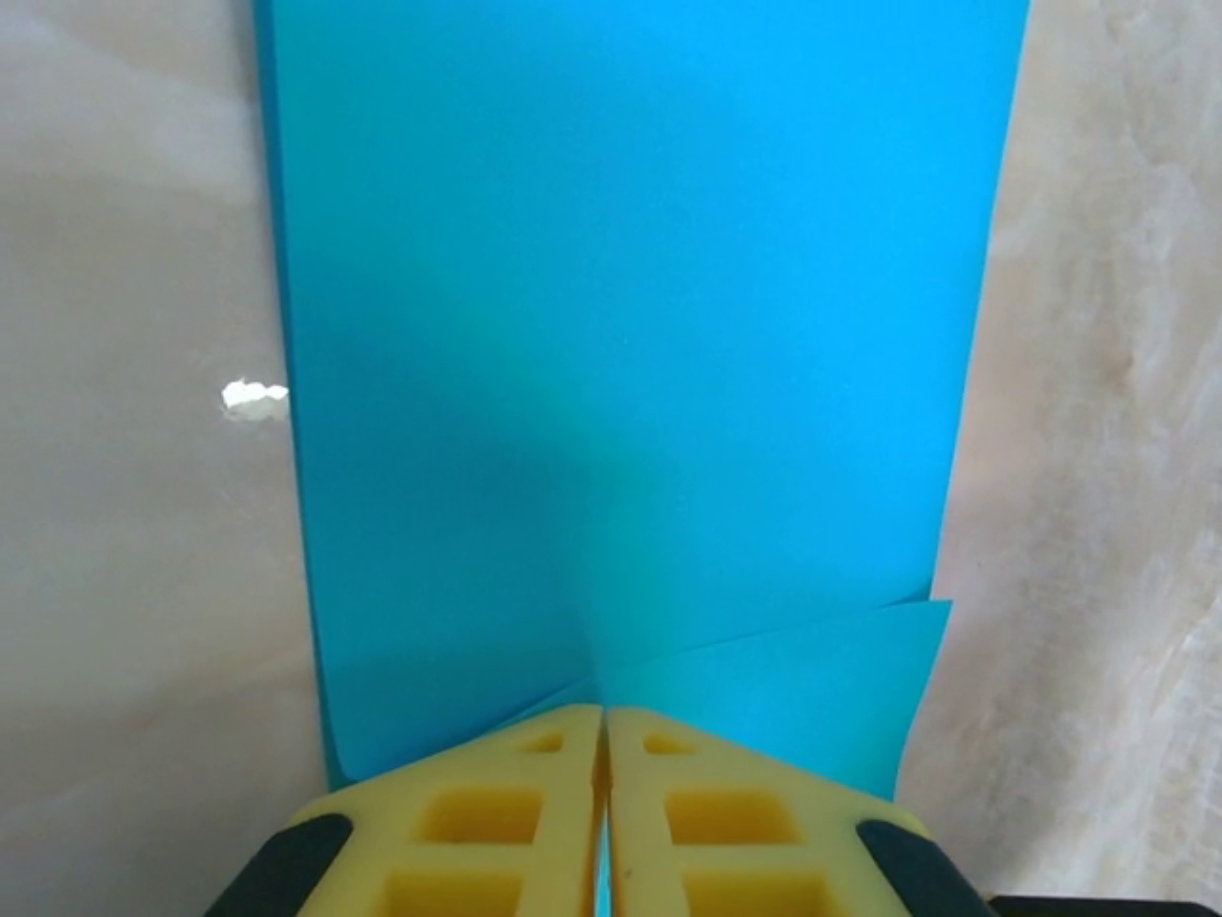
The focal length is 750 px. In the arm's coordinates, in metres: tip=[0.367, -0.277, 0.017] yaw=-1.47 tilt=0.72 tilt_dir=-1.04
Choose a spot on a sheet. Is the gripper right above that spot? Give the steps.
Sheet: at (631, 344)
Going straight down, the gripper lands at: (592, 730)
Gap right in the image ~ 0.005 m
Gap up in the image ~ 0.049 m
Image right, in the arm's axes = (cos(yaw), sin(yaw)) = (cos(-1.47), sin(-1.47)) = (0.101, -0.995)
Image up, in the arm's axes = (-sin(yaw), cos(yaw)) = (0.995, 0.101)
Move = gap right * image right + gap up * image up = 0.005 * (0.101, -0.995) + 0.049 * (0.995, 0.101) = (0.049, 0.000) m
Goal = tip + move = (0.367, -0.277) + (0.049, 0.000) = (0.416, -0.277) m
Distance to move = sqrt(0.049**2 + 0.000**2) = 0.049 m
Lined up (within 0.02 m)? 0.049 >= 0.02, so no
